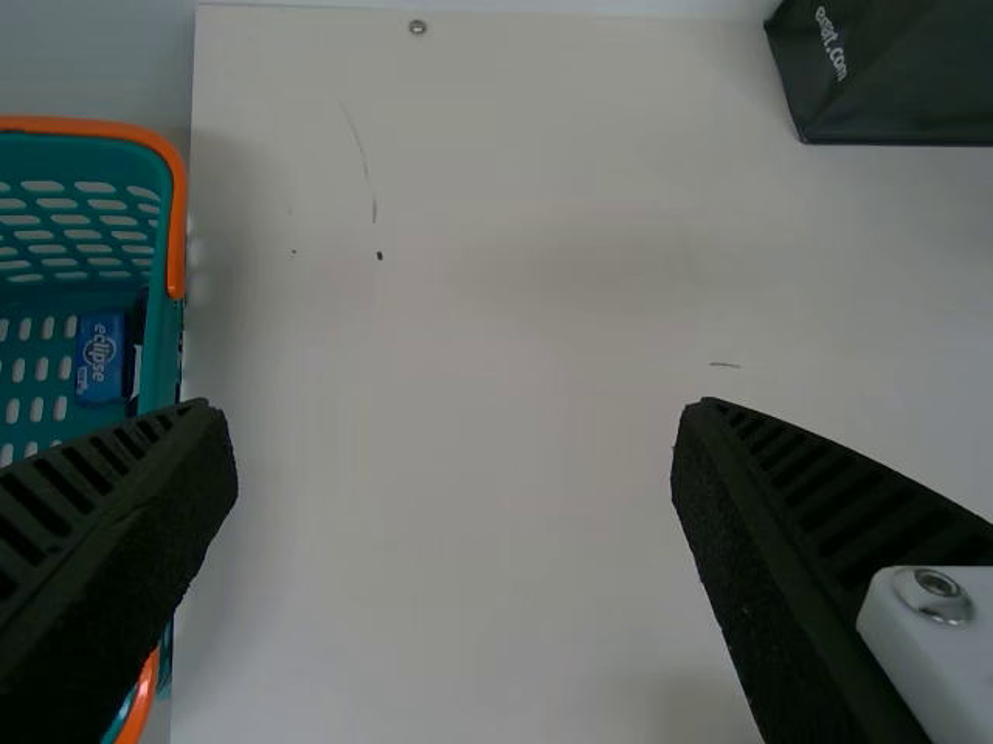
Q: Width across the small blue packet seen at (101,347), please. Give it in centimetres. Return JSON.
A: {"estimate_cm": 4.0}
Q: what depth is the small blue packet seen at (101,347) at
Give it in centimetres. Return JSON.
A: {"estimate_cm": 48.6}
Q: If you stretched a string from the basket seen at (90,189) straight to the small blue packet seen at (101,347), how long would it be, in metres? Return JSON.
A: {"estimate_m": 0.135}
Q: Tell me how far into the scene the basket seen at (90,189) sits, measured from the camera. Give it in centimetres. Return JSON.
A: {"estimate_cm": 41.5}
